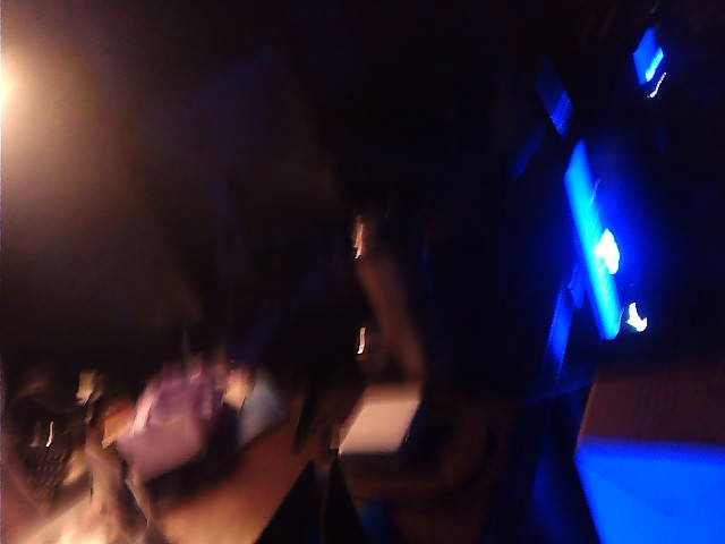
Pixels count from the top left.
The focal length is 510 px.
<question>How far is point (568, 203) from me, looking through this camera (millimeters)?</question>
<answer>733 millimeters</answer>
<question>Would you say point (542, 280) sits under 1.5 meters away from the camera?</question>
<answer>yes</answer>
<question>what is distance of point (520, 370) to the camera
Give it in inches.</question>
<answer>23.1 inches</answer>
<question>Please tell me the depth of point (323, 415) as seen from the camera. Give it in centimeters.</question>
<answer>66.9 centimeters</answer>
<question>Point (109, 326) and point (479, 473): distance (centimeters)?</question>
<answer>71.8 centimeters</answer>
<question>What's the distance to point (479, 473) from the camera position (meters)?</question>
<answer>0.469 meters</answer>
